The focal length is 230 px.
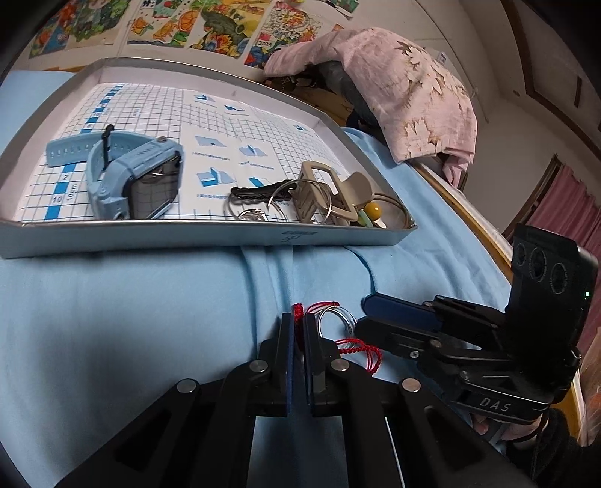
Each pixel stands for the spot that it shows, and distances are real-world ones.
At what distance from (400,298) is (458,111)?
0.57 metres

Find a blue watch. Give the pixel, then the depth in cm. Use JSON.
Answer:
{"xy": [138, 176], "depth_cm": 7.3}

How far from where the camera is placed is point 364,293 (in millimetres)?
153

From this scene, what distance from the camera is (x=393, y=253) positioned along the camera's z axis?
194 millimetres

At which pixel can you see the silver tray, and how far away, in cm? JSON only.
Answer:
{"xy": [210, 240], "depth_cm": 10.8}

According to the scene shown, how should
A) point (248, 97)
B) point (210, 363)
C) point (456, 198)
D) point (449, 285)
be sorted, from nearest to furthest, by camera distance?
point (210, 363) < point (449, 285) < point (248, 97) < point (456, 198)

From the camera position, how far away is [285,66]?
0.61 metres

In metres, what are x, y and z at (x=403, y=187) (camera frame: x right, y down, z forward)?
(0.165, -0.116, 0.320)

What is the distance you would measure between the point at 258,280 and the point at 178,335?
4.8 centimetres

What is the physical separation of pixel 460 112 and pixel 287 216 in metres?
0.58

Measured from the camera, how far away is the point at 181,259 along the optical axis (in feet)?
0.34

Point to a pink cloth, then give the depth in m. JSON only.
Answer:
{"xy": [394, 94], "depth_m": 0.345}

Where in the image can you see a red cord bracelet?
(357,347)

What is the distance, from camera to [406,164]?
34.9cm

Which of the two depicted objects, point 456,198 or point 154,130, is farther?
point 456,198

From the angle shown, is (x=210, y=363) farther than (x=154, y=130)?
No

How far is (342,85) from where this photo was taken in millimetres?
468

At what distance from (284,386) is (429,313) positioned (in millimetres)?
115

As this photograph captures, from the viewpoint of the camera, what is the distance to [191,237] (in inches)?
3.92

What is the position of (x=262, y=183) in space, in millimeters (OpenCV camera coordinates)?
(-27, -62, 173)

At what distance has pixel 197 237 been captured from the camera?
3.99 inches
